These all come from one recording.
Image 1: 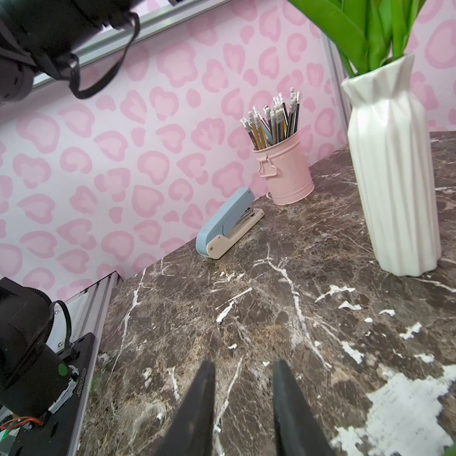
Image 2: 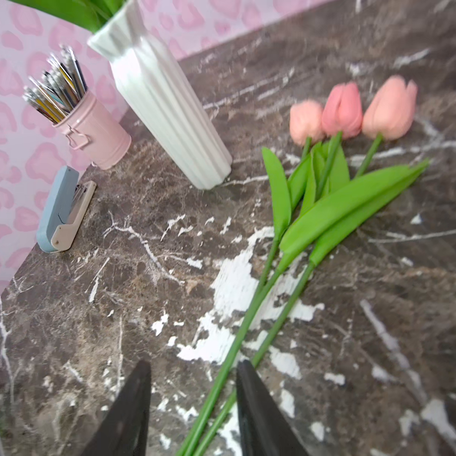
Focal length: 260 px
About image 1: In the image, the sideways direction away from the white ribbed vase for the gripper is left.
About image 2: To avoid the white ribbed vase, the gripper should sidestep right.
